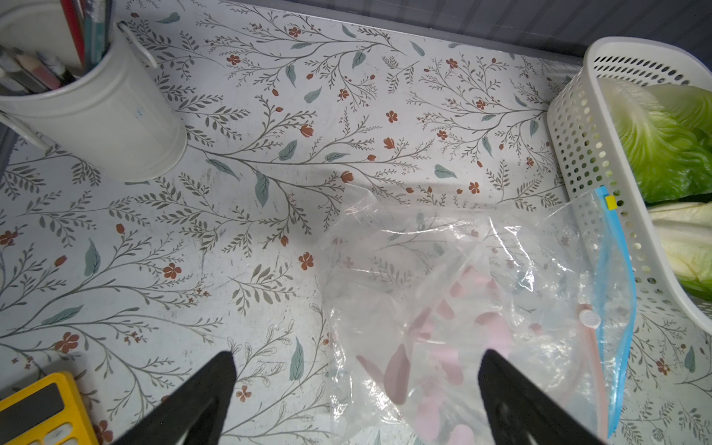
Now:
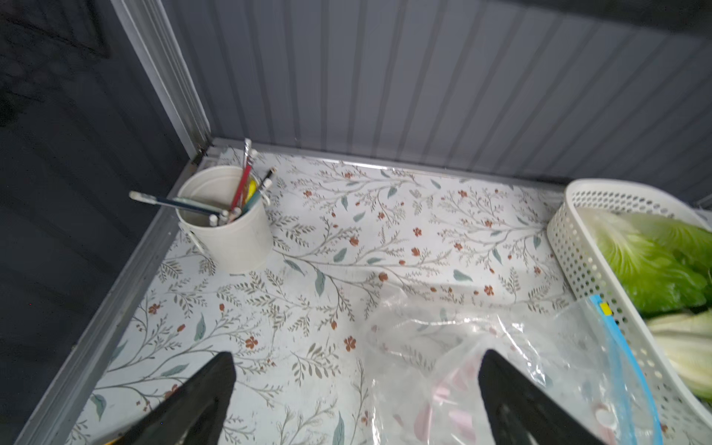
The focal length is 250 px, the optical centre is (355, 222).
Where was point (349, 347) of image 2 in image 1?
[306, 265]
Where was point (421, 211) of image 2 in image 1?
[397, 88]
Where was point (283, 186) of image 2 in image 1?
[193, 47]
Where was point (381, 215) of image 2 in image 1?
[343, 93]
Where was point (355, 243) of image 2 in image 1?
[308, 133]
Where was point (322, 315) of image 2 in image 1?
[268, 230]
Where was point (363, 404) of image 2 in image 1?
[325, 325]
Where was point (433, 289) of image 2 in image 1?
[409, 190]
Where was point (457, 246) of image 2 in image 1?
[441, 134]
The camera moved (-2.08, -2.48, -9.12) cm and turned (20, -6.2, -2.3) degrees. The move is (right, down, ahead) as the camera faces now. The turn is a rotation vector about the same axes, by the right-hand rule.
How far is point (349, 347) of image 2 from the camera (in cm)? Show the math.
Same point in image 1: (306, 265)
Lens distortion: small, but non-square pixels can throw off triangulation
Depth by eye: about 33.0 cm
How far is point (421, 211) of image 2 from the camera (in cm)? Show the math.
Same point in image 1: (397, 88)
Lens distortion: small, but non-square pixels can throw off triangulation
Depth by eye: about 47.1 cm
